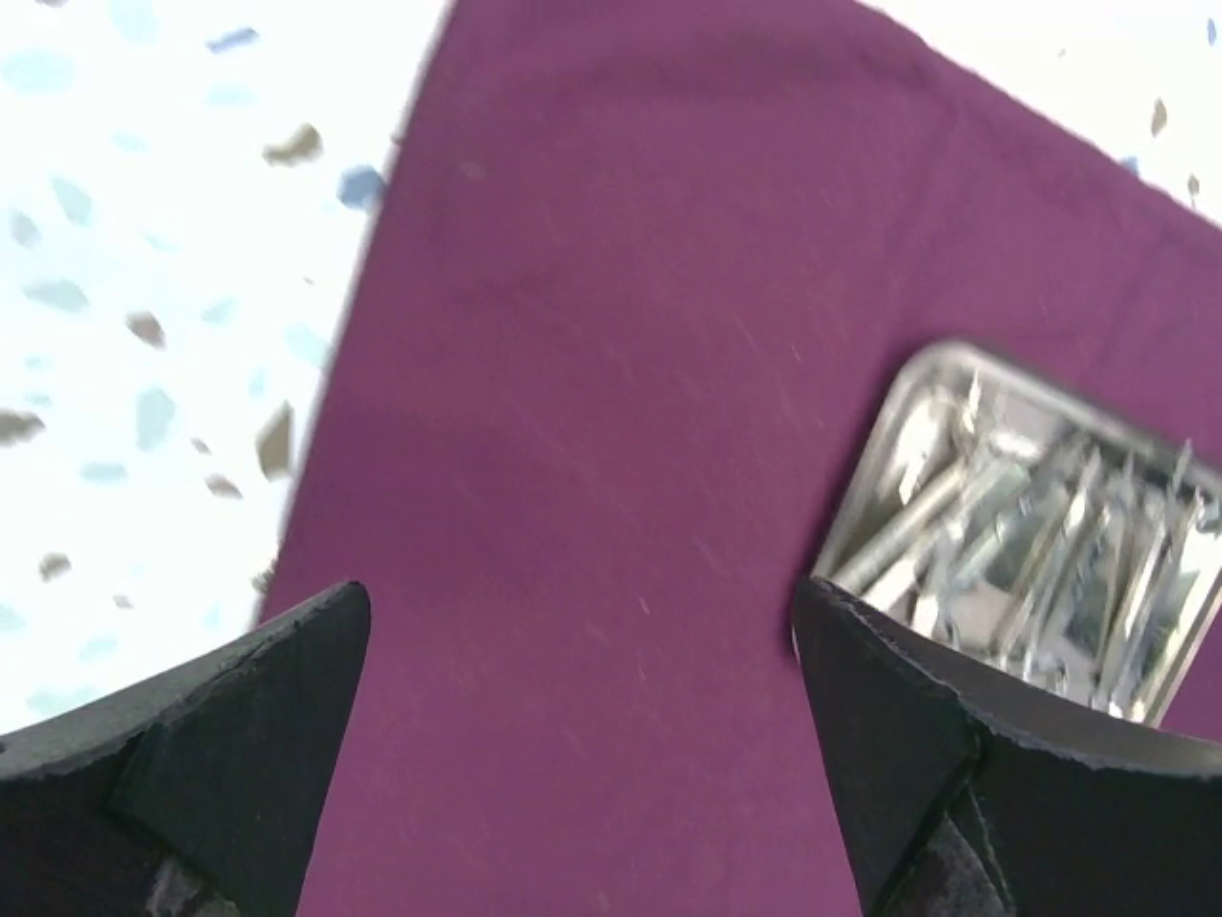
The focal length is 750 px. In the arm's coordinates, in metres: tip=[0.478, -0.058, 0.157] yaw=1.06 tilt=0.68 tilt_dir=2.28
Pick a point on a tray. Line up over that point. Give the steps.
Tray: at (1041, 535)
Going straight down, the gripper lands at: (496, 457)
Offset right in the picture ~ 0.261 m
Offset up in the picture ~ -0.052 m
Picture right, in the arm's axes = (cos(yaw), sin(yaw)) = (cos(1.06), sin(1.06)) = (0.489, 0.872)
Picture up, in the arm's axes = (-sin(yaw), cos(yaw)) = (-0.872, 0.489)
Move = offset right * picture right + offset up * picture up = 0.261 * (0.489, 0.872) + (-0.052) * (-0.872, 0.489) = (0.173, 0.202) m
Goal = tip + move = (0.478, -0.058) + (0.173, 0.202) = (0.651, 0.144) m
Distance to move = sqrt(0.173**2 + 0.202**2) = 0.266 m
Already lined up (within 0.02 m)? 0.266 >= 0.02, so no
